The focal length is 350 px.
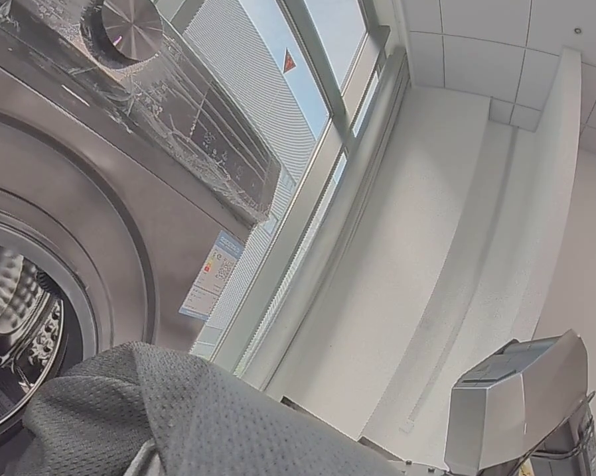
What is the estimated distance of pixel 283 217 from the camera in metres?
2.290

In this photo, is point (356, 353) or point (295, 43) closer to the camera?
point (295, 43)

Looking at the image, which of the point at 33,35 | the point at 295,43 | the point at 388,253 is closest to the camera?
the point at 33,35

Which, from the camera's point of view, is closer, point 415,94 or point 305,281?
point 305,281

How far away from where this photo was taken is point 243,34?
1414 millimetres

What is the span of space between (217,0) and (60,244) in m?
1.375

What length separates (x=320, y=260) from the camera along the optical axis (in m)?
2.386

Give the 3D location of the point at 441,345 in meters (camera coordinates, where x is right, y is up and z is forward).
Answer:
(1.040, -0.727, 2.428)

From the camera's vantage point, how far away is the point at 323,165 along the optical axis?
2.406 meters

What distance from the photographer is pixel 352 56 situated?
2453 millimetres

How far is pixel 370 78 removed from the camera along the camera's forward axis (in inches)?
101.49

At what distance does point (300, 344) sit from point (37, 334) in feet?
7.009

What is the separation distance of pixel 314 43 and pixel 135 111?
6.263 ft

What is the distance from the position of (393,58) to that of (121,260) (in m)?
3.055

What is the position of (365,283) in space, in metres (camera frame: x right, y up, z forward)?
(0.491, -0.321, 2.559)

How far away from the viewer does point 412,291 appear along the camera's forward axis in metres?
2.492

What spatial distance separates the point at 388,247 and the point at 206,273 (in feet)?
7.695

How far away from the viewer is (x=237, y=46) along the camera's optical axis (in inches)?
55.45

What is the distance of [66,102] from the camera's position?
0.635 ft

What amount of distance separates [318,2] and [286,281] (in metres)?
1.735

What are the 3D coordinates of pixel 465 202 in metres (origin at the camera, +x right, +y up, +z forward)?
(1.269, 0.267, 2.626)

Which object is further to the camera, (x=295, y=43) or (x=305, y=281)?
(x=305, y=281)

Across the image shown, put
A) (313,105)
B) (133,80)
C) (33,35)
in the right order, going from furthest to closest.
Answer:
1. (313,105)
2. (133,80)
3. (33,35)
